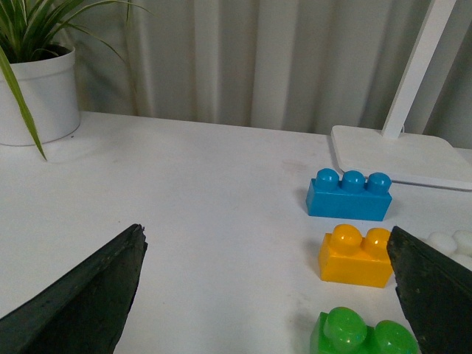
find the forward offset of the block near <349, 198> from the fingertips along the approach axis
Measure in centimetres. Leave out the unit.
21.9

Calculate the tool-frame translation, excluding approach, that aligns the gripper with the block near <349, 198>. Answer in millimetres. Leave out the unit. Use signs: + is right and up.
[+129, -130]

